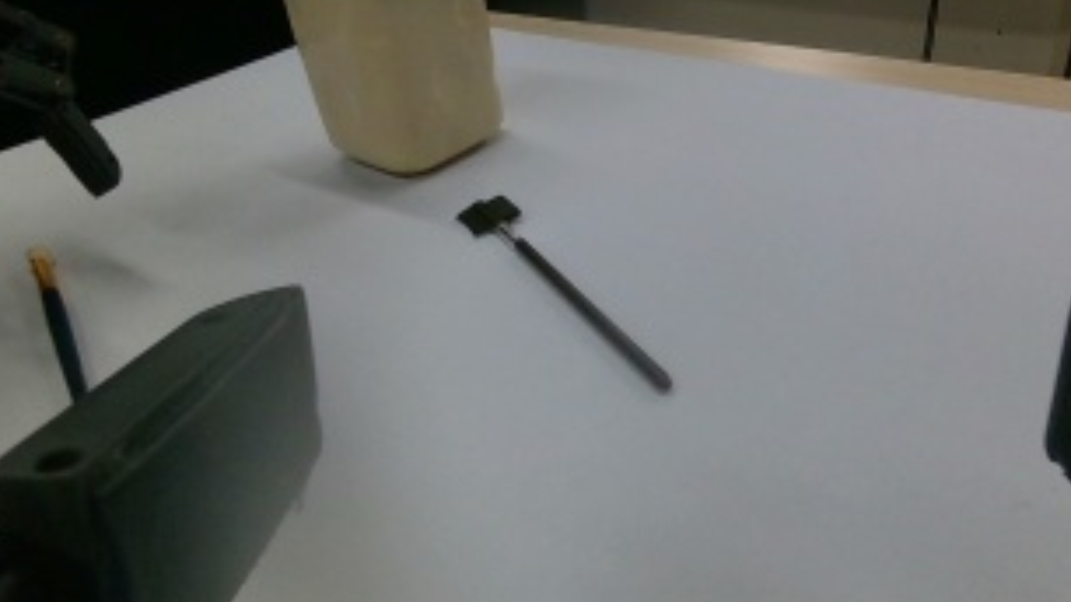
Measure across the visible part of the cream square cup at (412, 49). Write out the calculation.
Actual size ≈ 9.8 cm
Opposite edges: (309, 75), (489, 30)
Apparent size = √((489 − 309)² + (75 − 30)²) = 186 px
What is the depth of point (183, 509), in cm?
6.3
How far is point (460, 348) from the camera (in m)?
0.28
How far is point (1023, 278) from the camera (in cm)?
28.2
